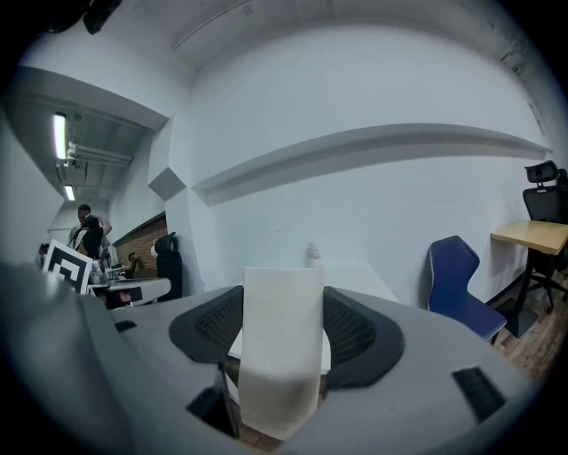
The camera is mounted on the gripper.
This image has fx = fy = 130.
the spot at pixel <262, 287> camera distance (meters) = 0.090
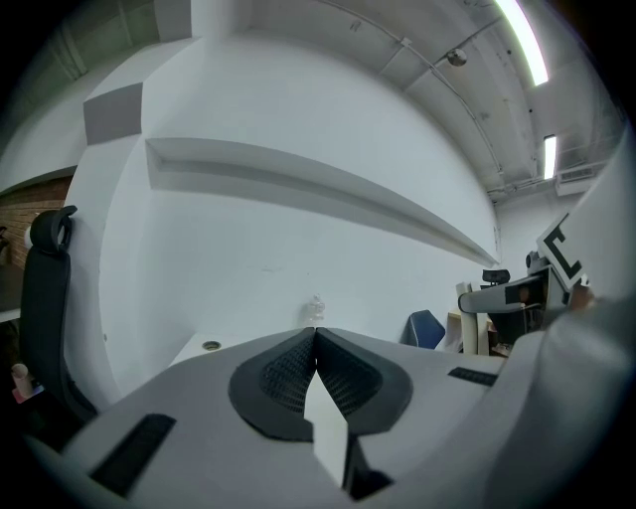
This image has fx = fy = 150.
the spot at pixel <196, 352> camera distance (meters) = 0.327
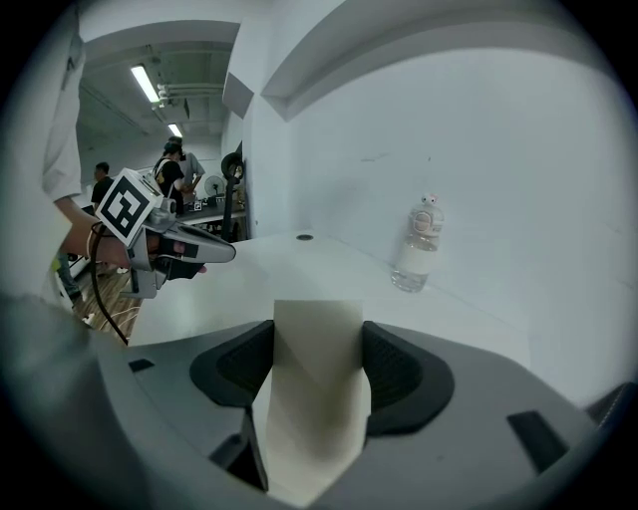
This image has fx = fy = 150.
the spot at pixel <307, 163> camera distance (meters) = 0.582
